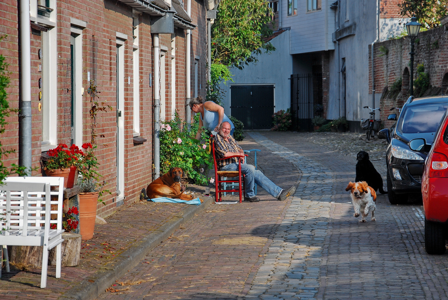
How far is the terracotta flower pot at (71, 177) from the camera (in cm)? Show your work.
Endpoints: (74, 166), (69, 188)
Real size ≈ 25.7 cm
Apparent size = √((74 - 69)² + (188 - 166)²) = 23 px
Focal length ≈ 1100 px
Distance from the camera = focal length × real size / apparent size = 1100 × 25.7 / 23 = 1229.1 cm
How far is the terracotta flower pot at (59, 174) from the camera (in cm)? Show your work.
Endpoints: (44, 170), (70, 170)
Real size ≈ 28.5 cm
Apparent size = 70 - 44 = 26 px
Distance from the camera = focal length × real size / apparent size = 1100 × 28.5 / 26 = 1205.8 cm
